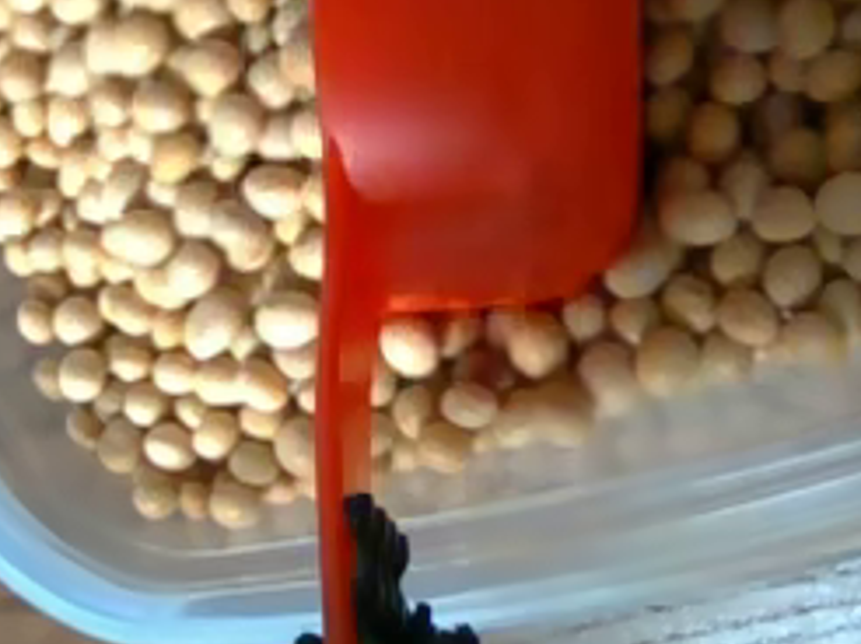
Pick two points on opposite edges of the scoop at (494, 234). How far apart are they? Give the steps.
Real size ≈ 2.9 cm
Edges: (327, 234), (624, 234)
Size in pixels = 624 − 327 = 297 px
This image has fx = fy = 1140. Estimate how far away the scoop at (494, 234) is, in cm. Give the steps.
Distance from the camera = focal length × real size ÷ size in pixels = 1140 × 2.9 ÷ 297 = 11.1 cm
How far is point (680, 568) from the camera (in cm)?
11.3
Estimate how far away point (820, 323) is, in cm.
11.1
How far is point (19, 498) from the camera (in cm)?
15.1
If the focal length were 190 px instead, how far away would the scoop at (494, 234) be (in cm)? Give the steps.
Distance from the camera = focal length × real size ÷ size in pixels = 190 × 2.9 ÷ 297 = 1.9 cm
